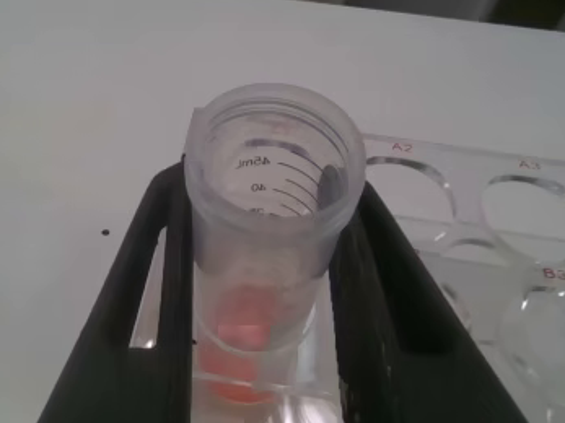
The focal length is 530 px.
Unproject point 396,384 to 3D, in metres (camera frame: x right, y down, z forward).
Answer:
(0.015, 0.024, 0.076)

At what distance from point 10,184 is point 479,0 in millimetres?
876

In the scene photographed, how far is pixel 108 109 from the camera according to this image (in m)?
0.238

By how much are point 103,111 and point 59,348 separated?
11.3cm

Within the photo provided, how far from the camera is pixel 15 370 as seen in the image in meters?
0.170

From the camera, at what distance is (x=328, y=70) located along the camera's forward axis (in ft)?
0.889

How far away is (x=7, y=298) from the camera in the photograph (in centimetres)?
18.3

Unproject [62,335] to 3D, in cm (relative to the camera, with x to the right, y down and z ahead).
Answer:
(-7.8, 4.4, 17.9)

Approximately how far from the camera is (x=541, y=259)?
156 mm

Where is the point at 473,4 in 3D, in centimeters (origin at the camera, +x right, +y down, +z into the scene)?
(30.8, -34.0, 90.6)

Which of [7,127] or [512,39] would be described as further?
[512,39]

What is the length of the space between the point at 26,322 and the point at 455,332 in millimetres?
152

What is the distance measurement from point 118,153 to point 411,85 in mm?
148

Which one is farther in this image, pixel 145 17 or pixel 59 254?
pixel 145 17

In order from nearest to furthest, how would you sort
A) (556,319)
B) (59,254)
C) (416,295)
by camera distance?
(416,295), (556,319), (59,254)

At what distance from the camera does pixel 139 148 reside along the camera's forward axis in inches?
9.03

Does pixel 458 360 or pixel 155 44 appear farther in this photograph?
pixel 155 44

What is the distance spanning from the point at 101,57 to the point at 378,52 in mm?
143

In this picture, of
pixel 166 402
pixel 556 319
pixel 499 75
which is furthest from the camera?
pixel 499 75

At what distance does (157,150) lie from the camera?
230 millimetres

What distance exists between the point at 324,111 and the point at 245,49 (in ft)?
0.568

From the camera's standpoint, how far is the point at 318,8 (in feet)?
0.974

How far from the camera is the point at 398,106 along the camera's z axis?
264mm
